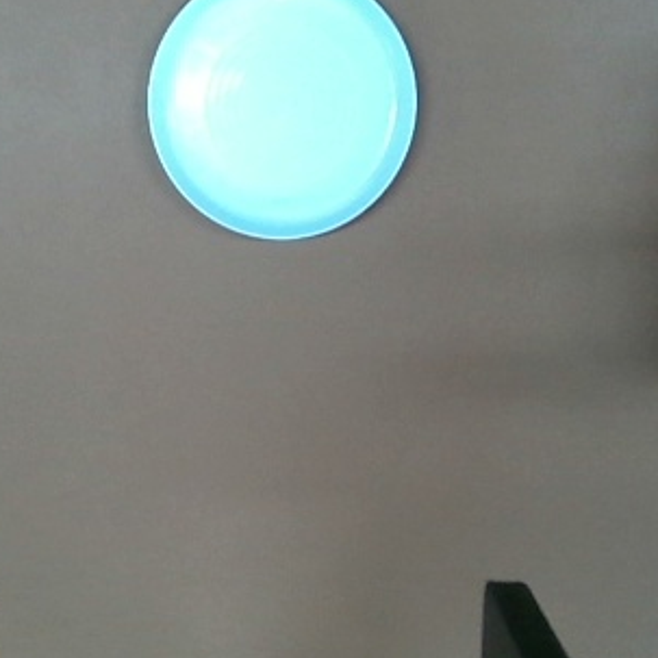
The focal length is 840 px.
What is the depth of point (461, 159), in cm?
59.7
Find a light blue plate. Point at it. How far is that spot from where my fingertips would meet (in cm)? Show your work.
Where the fingertips would meet: pixel (234, 629), depth ~ 16.4 cm
Light blue plate: pixel (283, 74), depth ~ 58.7 cm
Forward = object depth - fingertip depth = 58.7 - 16.4 = 42.3 cm
Right of the fingertips ~ 0.8 cm
Down from the fingertips ~ -22.7 cm
Total distance = sqrt(forward**2 + right**2 + down**2) = sqrt(42.3**2 + 0.8**2 + (-22.7)**2) = 48.0 cm
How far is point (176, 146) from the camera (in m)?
0.59
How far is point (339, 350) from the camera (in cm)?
62.7
